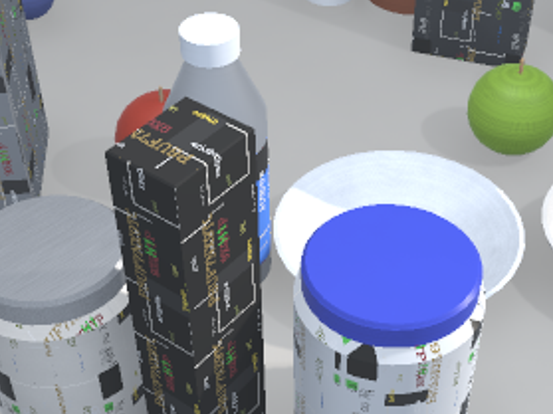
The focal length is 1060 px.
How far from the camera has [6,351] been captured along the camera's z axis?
48.2cm

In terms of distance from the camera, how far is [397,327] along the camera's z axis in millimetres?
440

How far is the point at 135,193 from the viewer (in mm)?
397

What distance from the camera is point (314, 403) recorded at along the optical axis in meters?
0.492

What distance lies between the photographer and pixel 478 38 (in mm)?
789
